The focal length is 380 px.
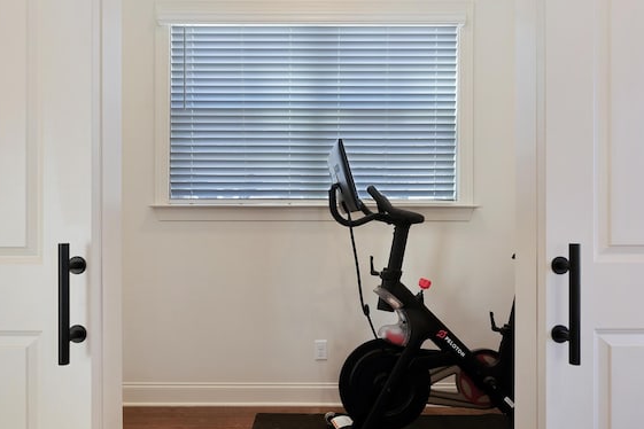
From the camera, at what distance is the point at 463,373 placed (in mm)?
1905

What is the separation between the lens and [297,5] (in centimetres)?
225

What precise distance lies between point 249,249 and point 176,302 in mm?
546

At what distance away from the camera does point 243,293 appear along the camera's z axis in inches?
89.9

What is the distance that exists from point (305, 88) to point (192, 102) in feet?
2.28

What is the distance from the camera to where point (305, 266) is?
90.1 inches

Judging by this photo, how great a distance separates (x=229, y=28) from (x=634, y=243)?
7.31ft

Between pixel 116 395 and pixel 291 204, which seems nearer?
pixel 116 395

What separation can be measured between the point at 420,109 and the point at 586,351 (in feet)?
5.41

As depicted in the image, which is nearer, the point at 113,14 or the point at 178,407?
the point at 113,14

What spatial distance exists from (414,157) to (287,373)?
4.99 ft

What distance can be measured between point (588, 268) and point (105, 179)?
131cm

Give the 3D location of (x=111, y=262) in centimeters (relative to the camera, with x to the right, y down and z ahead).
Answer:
(-59, 13, 105)

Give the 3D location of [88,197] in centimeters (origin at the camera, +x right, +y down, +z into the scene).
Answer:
(-61, -4, 98)

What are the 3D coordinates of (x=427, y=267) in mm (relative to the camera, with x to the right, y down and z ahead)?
(637, 323, 2290)

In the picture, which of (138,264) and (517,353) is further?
(138,264)

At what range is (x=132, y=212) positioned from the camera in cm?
227

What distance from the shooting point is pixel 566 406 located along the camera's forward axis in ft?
3.31

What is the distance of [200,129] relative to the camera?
7.54 ft

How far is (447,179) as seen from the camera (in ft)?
7.65

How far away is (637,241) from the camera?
1.01 meters
